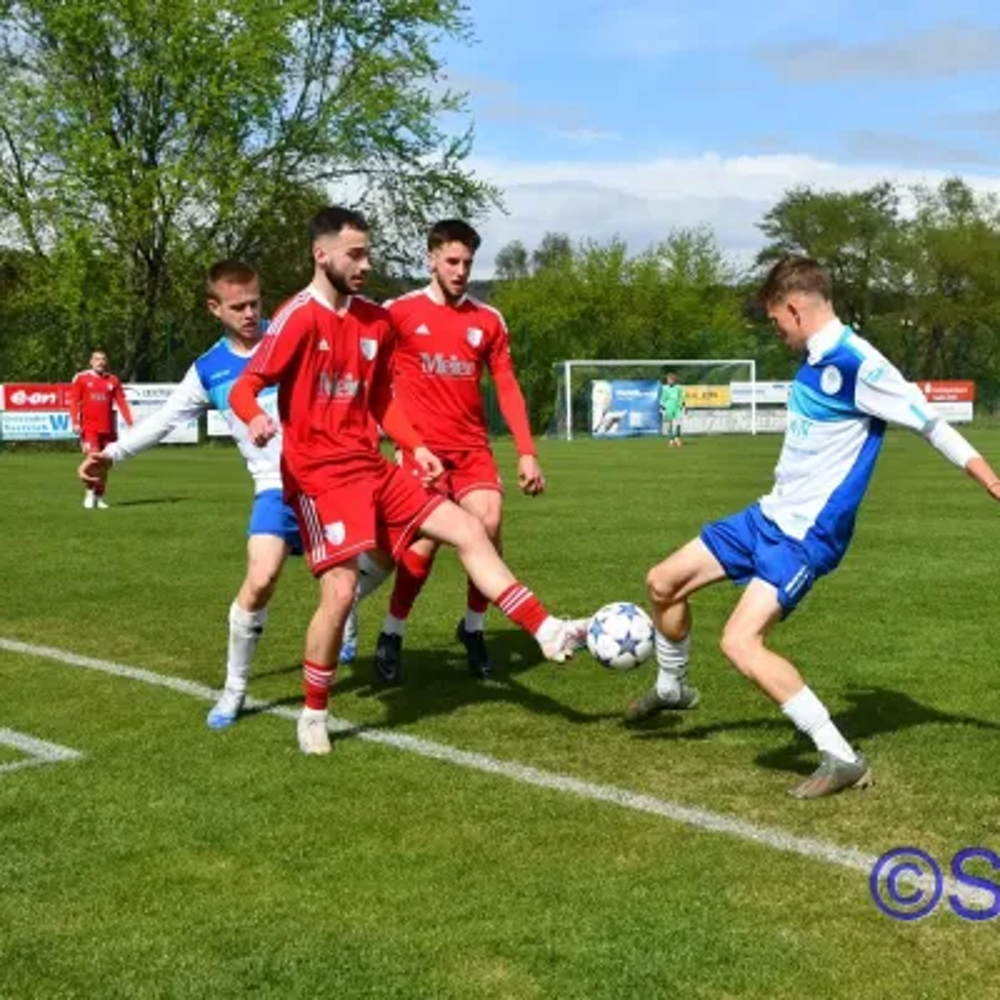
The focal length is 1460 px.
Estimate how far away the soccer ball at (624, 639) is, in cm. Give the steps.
Edge pixels: (585, 637), (654, 637)
Actual size ≈ 28.8 cm
Apparent size = 654 - 585 = 69 px
Depth = focal length × actual size / apparent size = 1460 × 28.8 / 69 = 609.4 cm
